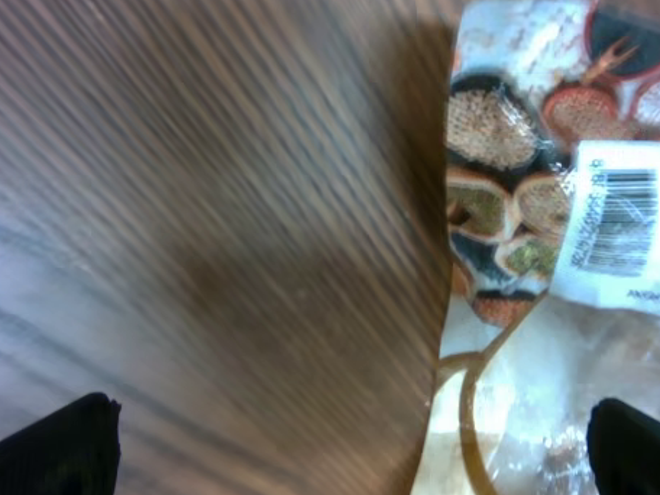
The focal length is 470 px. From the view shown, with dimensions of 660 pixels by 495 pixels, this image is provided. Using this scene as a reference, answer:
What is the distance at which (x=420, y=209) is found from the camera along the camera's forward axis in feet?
0.449

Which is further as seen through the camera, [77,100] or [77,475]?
[77,100]

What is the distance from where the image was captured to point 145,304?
130mm

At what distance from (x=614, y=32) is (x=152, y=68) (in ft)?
0.328

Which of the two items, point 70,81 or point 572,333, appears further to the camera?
point 572,333

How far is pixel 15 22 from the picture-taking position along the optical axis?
0.107m

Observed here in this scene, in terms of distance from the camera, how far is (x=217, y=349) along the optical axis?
0.138 m

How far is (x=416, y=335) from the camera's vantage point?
0.149 meters

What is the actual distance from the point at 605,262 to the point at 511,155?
0.033 metres

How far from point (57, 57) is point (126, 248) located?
0.047m

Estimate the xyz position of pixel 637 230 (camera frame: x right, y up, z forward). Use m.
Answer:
(0.065, 0.003, 0.094)

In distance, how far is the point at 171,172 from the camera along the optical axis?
0.122m

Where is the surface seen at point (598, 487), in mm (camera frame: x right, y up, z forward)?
(53, -47, 88)

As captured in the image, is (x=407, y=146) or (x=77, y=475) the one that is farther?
(x=407, y=146)

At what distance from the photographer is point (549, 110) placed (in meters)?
0.089

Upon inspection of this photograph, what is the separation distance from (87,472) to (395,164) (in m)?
0.100

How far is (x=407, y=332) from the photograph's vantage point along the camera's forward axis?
14.8 centimetres

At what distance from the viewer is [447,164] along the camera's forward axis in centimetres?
10.0

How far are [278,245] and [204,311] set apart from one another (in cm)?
2.8

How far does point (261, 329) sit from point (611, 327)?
0.390 ft

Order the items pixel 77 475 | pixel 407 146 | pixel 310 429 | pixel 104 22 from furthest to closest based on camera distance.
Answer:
pixel 310 429
pixel 407 146
pixel 104 22
pixel 77 475

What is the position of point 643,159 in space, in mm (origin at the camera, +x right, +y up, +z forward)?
(64, 18, 90)

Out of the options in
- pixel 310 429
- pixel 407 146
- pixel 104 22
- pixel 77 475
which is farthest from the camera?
pixel 310 429
